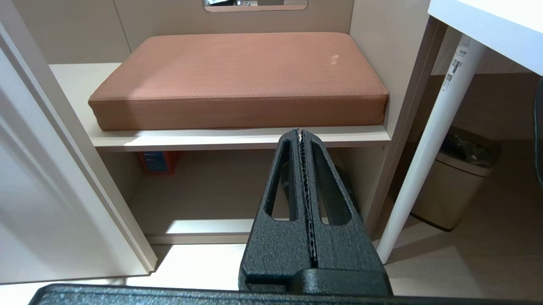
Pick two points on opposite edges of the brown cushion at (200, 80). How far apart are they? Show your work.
Physical size ≈ 67.4 cm
Edges: (102, 83), (377, 77)
Size in pixels = √((377 - 102)² + (83 - 77)²) = 275 px
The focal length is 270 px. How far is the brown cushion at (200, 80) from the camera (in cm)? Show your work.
Depth = focal length × physical size / size in pixels = 270 × 67.4 / 275 = 66.2 cm
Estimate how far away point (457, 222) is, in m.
0.878
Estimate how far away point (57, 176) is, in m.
0.548
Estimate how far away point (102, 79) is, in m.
0.881
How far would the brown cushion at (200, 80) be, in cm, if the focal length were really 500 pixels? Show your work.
Depth = focal length × physical size / size in pixels = 500 × 67.4 / 275 = 122.5 cm
